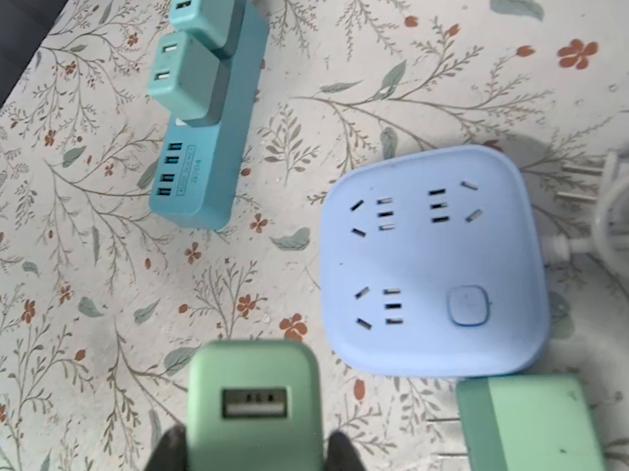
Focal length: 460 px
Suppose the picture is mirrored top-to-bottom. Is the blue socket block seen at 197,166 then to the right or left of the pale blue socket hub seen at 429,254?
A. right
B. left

B. left

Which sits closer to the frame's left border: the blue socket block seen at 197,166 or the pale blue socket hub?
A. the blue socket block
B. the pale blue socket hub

A. the blue socket block

